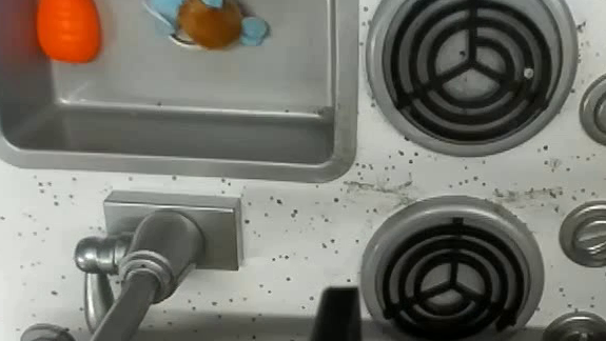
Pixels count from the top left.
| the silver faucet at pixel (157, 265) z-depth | 510 mm. |
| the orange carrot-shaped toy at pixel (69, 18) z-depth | 586 mm. |
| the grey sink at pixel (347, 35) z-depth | 505 mm. |
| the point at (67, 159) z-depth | 575 mm. |
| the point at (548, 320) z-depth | 564 mm. |
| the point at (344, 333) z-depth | 131 mm. |
